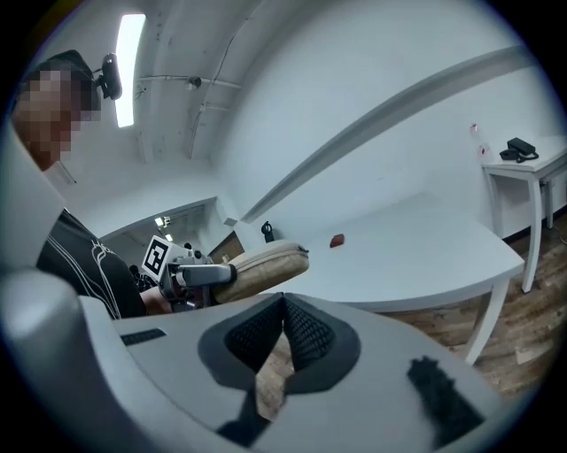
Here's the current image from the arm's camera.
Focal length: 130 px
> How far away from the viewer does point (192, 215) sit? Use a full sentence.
The camera sees point (192, 215) at a depth of 4.16 meters.
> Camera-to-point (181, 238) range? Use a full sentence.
From the lens, point (181, 238) is about 4.33 meters away.
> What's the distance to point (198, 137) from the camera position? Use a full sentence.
Along the camera's viewing axis, point (198, 137) is 1.81 meters out.
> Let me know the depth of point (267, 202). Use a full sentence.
From where the picture was taken, point (267, 202) is about 1.85 meters away.
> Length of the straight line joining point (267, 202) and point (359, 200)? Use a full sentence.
The actual distance between point (267, 202) and point (359, 200) is close to 1.19 meters.
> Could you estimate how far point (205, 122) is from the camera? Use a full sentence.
In this image, the depth of point (205, 122) is roughly 1.61 meters.
